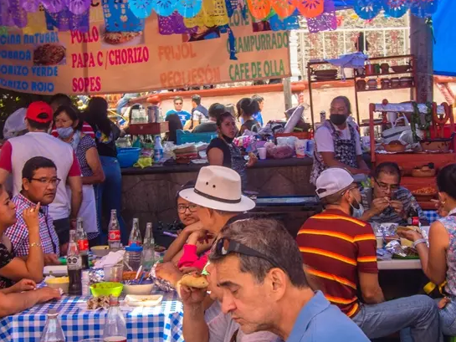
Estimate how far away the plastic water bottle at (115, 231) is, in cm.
634.8
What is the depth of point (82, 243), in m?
5.691
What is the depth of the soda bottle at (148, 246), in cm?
576.2
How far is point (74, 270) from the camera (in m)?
4.945
